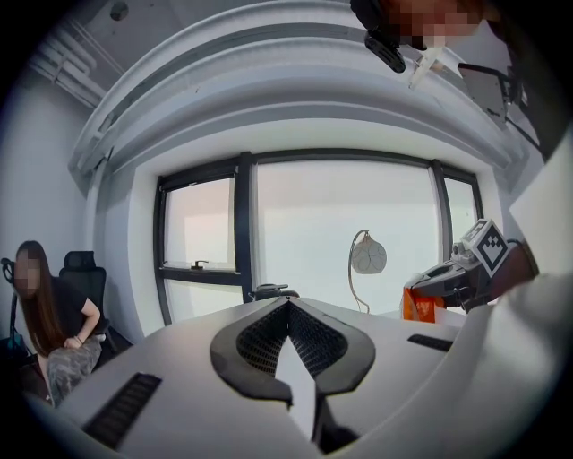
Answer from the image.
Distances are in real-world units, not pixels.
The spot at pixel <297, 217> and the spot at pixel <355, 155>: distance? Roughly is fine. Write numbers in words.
sixty-five centimetres

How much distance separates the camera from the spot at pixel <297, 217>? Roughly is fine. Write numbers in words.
ninety-four centimetres

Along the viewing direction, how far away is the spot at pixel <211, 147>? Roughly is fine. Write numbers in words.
seventy-seven centimetres

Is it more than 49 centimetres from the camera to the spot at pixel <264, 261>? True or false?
true

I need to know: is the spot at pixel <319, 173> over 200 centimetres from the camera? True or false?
false

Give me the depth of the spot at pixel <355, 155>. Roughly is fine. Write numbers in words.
eighty-eight centimetres

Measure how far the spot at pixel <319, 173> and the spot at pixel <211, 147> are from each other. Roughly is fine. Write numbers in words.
seventy-eight centimetres

